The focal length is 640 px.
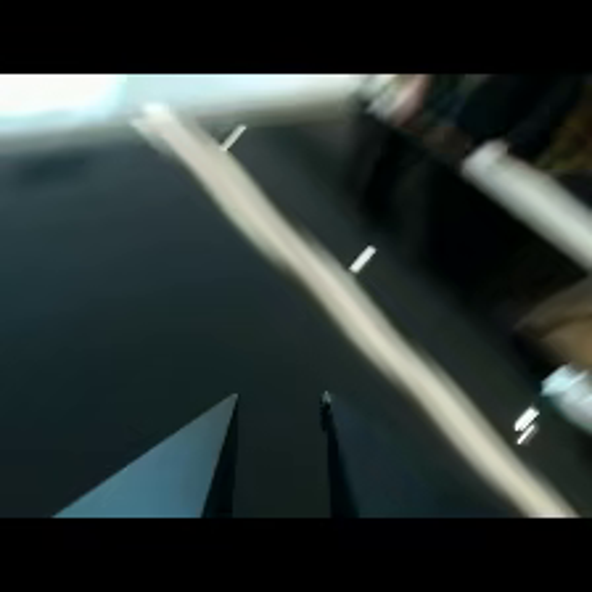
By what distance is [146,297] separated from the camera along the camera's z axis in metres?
0.773

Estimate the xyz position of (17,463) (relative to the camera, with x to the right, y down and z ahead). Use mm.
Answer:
(-247, 149, 603)

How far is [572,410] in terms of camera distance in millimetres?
819

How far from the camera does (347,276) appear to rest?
87.8cm

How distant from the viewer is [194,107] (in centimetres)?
106.2

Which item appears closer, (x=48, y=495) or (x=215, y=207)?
(x=48, y=495)

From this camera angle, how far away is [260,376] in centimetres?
73.2

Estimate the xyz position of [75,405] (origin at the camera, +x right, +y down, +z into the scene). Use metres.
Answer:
(-0.208, 0.102, 0.656)

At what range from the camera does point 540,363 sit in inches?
33.84

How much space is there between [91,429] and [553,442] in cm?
54.4

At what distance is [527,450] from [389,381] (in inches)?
7.12

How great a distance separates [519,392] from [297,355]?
29.6cm

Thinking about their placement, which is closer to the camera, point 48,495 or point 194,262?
point 48,495

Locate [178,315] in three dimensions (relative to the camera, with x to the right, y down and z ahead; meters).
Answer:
(-0.119, 0.010, 0.765)

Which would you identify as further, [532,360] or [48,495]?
[532,360]

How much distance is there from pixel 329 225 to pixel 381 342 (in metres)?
0.214

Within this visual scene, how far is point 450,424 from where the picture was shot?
753mm

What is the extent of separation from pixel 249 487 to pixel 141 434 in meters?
0.123

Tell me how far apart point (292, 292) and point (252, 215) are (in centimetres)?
15.3

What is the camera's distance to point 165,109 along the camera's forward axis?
3.346 ft

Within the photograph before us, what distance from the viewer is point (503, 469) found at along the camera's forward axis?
0.731 meters
